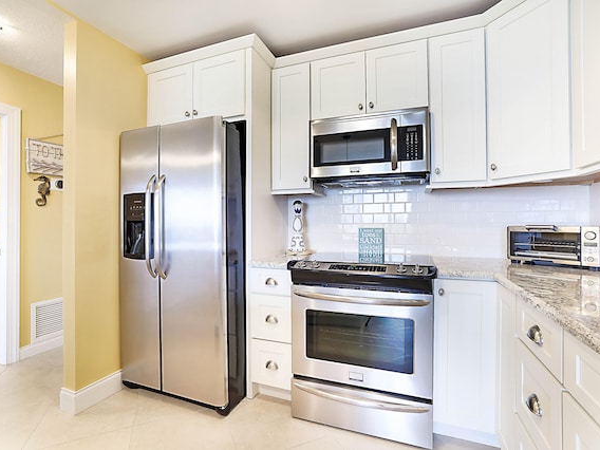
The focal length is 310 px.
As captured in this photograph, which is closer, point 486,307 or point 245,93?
point 486,307

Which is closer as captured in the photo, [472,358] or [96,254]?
[472,358]

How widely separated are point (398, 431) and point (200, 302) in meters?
1.33

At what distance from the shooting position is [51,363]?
2596mm

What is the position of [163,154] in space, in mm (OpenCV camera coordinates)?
(-897, -460, 2018)

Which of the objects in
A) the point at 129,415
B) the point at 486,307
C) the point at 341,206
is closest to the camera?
the point at 486,307

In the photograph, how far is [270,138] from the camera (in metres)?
2.33

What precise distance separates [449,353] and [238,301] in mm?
1269

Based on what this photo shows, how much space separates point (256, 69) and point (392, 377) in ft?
6.87

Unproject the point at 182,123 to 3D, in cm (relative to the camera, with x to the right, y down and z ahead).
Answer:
(-75, -65, 197)

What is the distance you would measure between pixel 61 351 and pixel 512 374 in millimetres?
3549

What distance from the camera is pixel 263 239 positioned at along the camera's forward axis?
2.21 m

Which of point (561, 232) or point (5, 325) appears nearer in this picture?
point (561, 232)

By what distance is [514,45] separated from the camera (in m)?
1.71

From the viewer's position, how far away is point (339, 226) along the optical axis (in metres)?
2.49

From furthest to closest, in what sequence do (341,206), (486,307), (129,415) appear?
(341,206)
(129,415)
(486,307)

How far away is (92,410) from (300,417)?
51.9 inches

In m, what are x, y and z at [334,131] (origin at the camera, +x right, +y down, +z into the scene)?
(0.23, -0.63, 2.07)

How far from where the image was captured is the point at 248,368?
207cm

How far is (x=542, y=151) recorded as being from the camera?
1628 millimetres

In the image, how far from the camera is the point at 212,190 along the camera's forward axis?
1.87 metres

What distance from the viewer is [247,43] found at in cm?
205

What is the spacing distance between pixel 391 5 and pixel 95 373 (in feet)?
9.84
